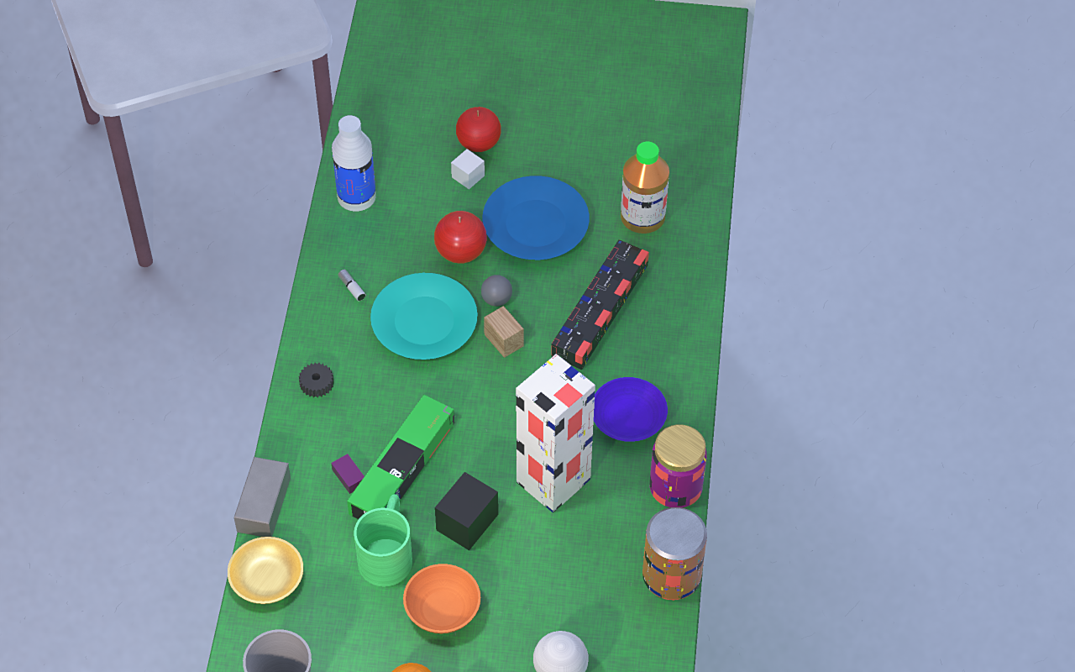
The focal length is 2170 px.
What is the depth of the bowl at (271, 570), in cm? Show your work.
Actual size ≈ 9.3 cm
Edges: (228, 570), (302, 570)
Size in the image = 302 − 228 = 74 px
Depth = focal length × actual size / size in the image = 2170 × 9.3 / 74 = 272.7 cm
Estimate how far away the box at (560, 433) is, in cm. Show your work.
Actual size ≈ 9.5 cm
Edges: (517, 431), (592, 435)
Size in the image = √((592 − 517)² + (435 − 431)²) = 75 px
Depth = focal length × actual size / size in the image = 2170 × 9.5 / 75 = 274.9 cm
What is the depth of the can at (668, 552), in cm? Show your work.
Actual size ≈ 7.2 cm
Edges: (644, 549), (703, 557)
Size in the image = √((703 − 644)² + (557 − 549)²) = 60 px
Depth = focal length × actual size / size in the image = 2170 × 7.2 / 60 = 260.4 cm
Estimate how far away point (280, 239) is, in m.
4.138
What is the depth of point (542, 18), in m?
3.273
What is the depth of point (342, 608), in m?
2.697
